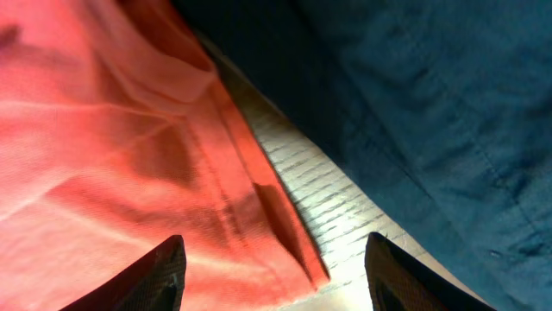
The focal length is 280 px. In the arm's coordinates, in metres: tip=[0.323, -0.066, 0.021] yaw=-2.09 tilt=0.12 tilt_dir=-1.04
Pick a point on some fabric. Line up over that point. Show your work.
Fabric: at (136, 168)
Spot straight below the gripper: (269, 208)
Offset right in the image ≈ -0.055 m
Offset up in the image ≈ 0.020 m
Image right, in the arm's axes = (cos(yaw), sin(yaw)) = (cos(-2.09), sin(-2.09)) = (-0.496, -0.868)
Image up, in the arm's axes = (-sin(yaw), cos(yaw)) = (0.868, -0.496)
Move = offset right × image right + offset up × image up = -0.055 × (-0.496, -0.868) + 0.020 × (0.868, -0.496) = (0.045, 0.038) m
Target = tip + move = (0.323, -0.066) + (0.045, 0.038) = (0.368, -0.028) m
Distance to move = √(0.045² + 0.038²) = 0.059 m
Lined up already (within 0.02 m)? 0.059 ≥ 0.02, so no
